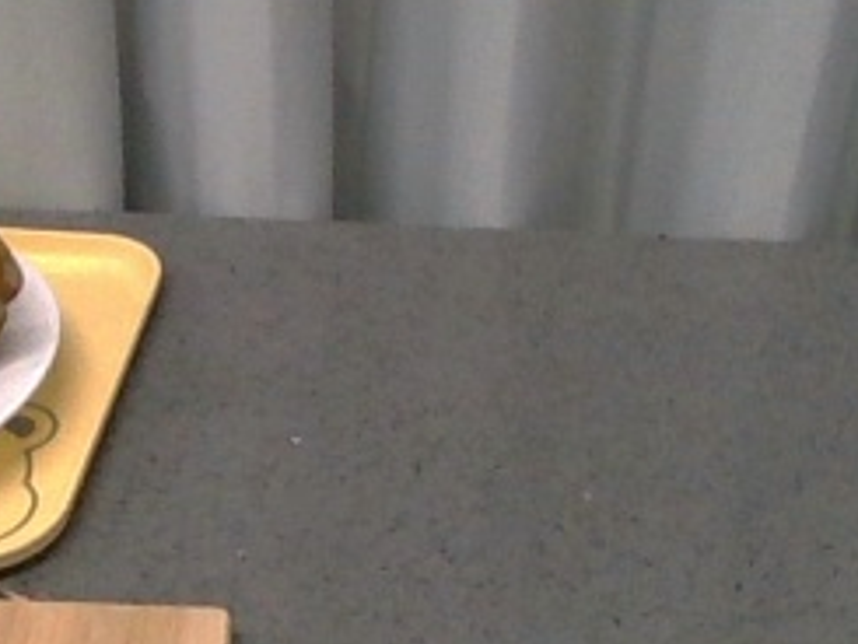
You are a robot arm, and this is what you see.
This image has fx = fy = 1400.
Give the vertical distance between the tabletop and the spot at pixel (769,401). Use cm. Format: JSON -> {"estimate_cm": 0.0}
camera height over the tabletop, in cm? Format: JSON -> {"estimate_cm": 34.6}
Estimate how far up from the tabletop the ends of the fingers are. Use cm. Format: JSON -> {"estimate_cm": 27.7}
